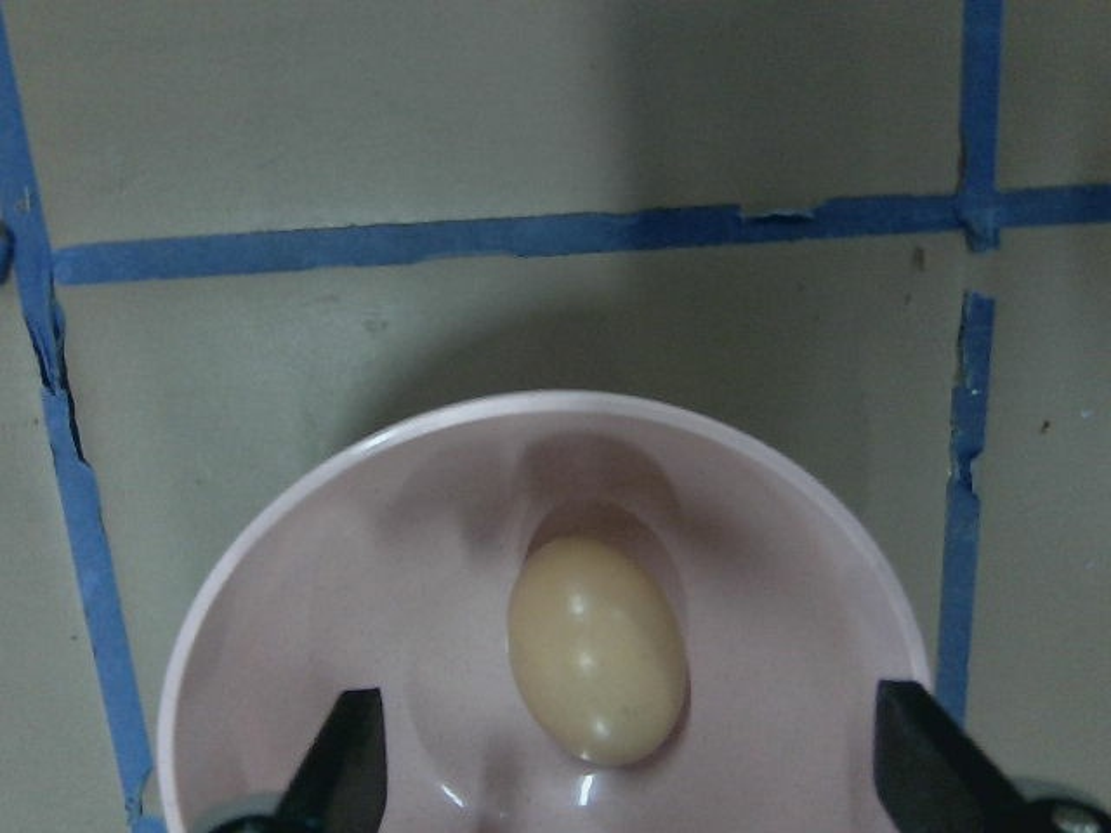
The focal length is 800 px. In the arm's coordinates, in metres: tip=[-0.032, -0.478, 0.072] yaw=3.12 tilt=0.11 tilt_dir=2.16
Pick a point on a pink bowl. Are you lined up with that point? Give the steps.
Pink bowl: pixel (372, 577)
Spot straight below the gripper: (605, 637)
Gap right in the image ≈ -0.057 m
Gap up in the image ≈ 0.010 m
Image right, in the arm's axes = (cos(yaw), sin(yaw)) = (cos(3.12), sin(3.12)) = (-1.000, 0.022)
Image up, in the arm's axes = (-sin(yaw), cos(yaw)) = (-0.022, -1.000)
Move = gap right * image right + gap up * image up = -0.057 * (-1.000, 0.022) + 0.010 * (-0.022, -1.000) = (0.057, -0.011) m
Target = tip + move = (-0.032, -0.478) + (0.057, -0.011) = (0.025, -0.489) m
Length of the move = sqrt(0.057^2 + (-0.011)^2) = 0.058 m
Lined up (within 0.02 m)? 0.058 >= 0.02, so no
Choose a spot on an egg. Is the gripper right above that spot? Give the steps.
Egg: pixel (596, 642)
Spot straight below the gripper: (605, 637)
Gap right in the image ≈ -0.003 m
Gap up in the image ≈ -0.002 m
Image right, in the arm's axes = (cos(yaw), sin(yaw)) = (cos(3.12), sin(3.12)) = (-1.000, 0.022)
Image up, in the arm's axes = (-sin(yaw), cos(yaw)) = (-0.022, -1.000)
Move = gap right * image right + gap up * image up = -0.003 * (-1.000, 0.022) + (-0.002) * (-0.022, -1.000) = (0.003, 0.002) m
Target = tip + move = (-0.032, -0.478) + (0.003, 0.002) = (-0.029, -0.476) m
Length of the move = sqrt(0.003^2 + 0.002^2) = 0.004 m
Lined up (within 0.02 m)? 0.004 < 0.02, so yes
